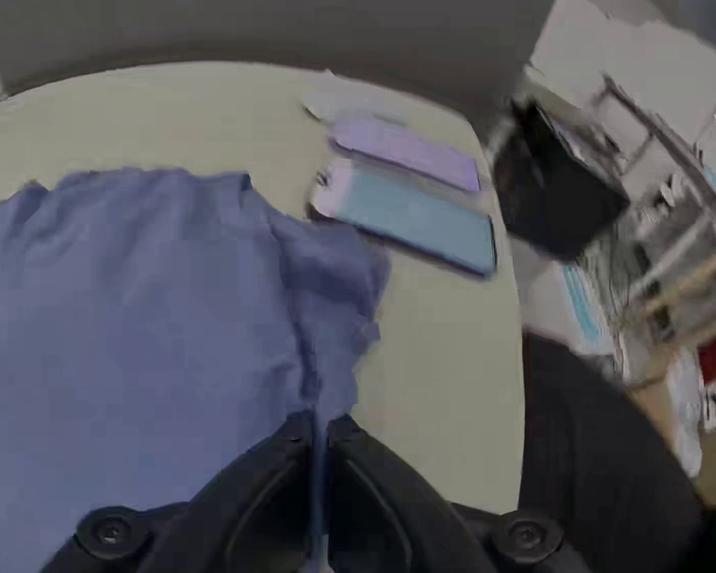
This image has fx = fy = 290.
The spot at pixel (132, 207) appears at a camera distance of 14.2 cm.
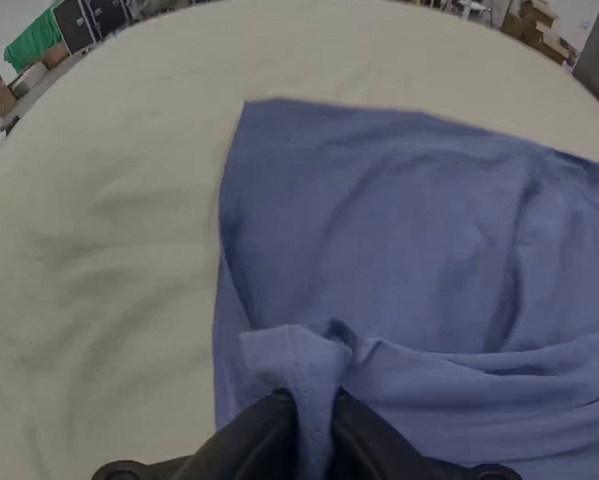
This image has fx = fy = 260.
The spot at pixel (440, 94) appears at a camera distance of 26.1 cm.
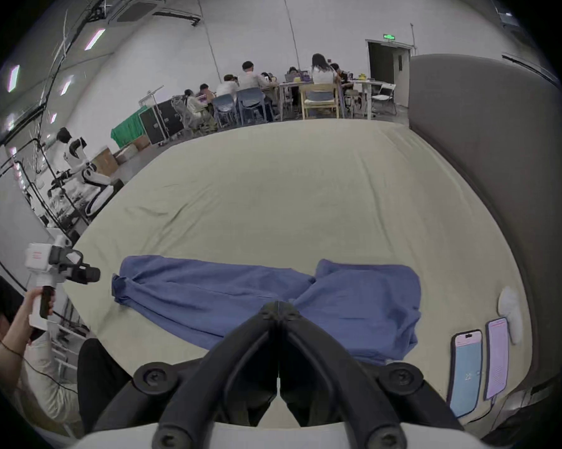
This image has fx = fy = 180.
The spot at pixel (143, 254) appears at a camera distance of 42.6 cm.
